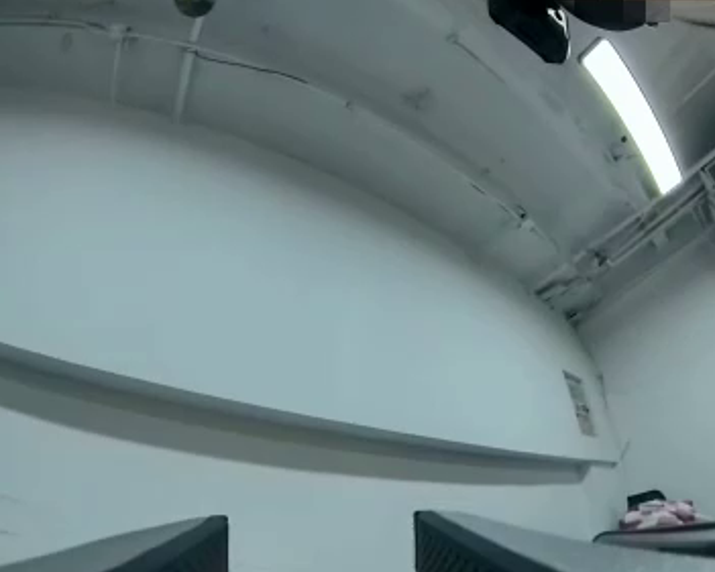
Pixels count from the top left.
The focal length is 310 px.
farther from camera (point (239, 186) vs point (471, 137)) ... point (471, 137)
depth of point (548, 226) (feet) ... 8.4
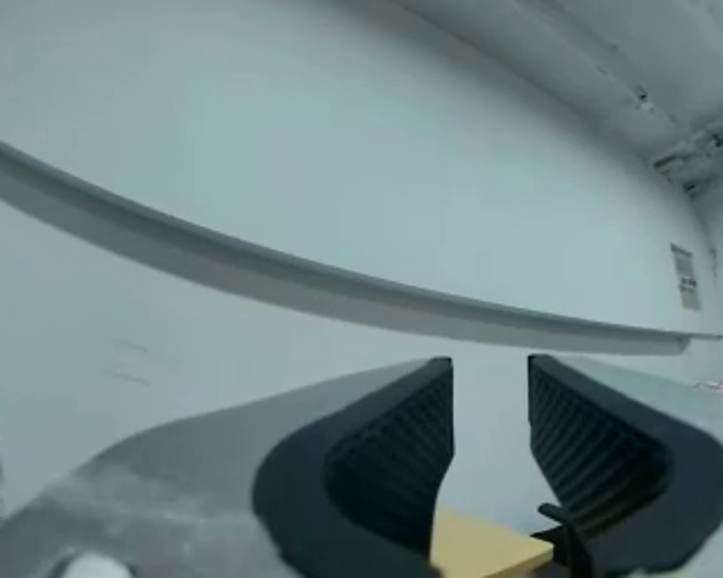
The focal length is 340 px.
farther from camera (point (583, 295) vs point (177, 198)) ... point (583, 295)
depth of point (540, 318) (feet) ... 5.4
